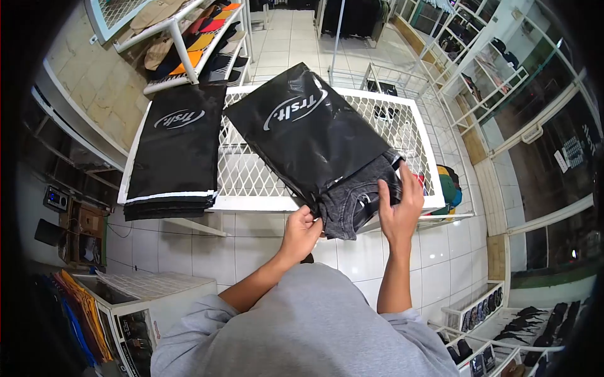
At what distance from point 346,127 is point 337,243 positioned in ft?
3.94

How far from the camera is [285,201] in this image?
427mm

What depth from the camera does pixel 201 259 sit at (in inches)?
50.68

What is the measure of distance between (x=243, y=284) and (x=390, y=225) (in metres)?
0.31

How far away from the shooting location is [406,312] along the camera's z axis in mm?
328

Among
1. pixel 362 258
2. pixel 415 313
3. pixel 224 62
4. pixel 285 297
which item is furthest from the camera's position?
pixel 362 258

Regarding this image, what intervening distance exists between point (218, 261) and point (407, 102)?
1.58 meters

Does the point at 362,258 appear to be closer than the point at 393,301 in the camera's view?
No

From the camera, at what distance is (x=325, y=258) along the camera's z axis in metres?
1.44

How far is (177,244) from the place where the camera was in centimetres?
128.7

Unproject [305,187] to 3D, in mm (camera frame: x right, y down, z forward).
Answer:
(-14, 1, 376)

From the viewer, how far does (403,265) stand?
341 mm

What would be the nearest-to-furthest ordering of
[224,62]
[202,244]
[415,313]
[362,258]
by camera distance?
[415,313]
[224,62]
[202,244]
[362,258]

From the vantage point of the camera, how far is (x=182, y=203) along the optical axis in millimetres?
364

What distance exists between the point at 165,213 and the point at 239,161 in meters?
0.23

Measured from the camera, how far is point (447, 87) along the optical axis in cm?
194.2

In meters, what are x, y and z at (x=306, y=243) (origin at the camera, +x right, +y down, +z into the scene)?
(-0.011, 0.102, 0.345)

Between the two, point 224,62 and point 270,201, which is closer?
point 270,201

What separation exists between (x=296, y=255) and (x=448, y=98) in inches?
111.08

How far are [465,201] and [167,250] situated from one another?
3.14 metres

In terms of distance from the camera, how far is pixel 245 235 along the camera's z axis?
1384mm

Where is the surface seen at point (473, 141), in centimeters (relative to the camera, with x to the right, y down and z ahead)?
(205.7, -59.2, 179.9)

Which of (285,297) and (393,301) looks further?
(393,301)
